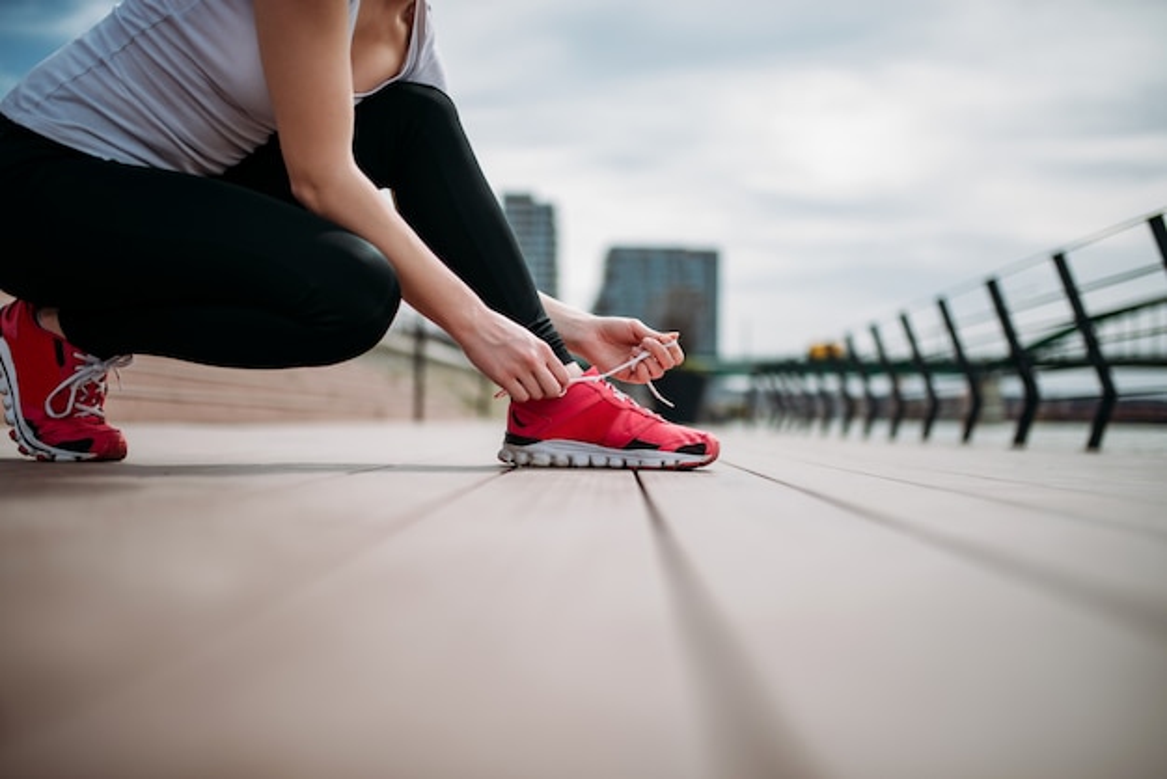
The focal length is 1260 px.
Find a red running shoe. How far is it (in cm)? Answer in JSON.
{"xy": [601, 433], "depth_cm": 156.3}
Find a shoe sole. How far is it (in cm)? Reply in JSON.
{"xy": [597, 457], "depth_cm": 155.9}
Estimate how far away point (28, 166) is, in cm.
136.1
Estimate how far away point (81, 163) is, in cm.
136.1
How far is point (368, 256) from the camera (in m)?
1.36
